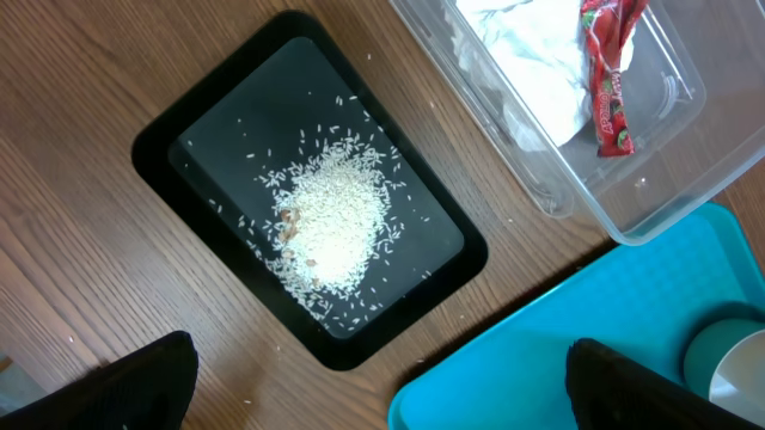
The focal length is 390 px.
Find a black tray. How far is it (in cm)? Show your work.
Location: (157, 142)
Edge pixels: (208, 75), (419, 318)
Apparent span = sqrt((419 - 208)^2 + (318 - 75)^2) = 322 px
Physical span: about 29.8 cm
Depth = focal length * physical span / apparent span = 390 * 29.8 / 322 = 36.1 cm
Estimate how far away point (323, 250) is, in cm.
37.2
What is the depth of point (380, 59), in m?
0.342
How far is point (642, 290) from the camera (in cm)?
40.9
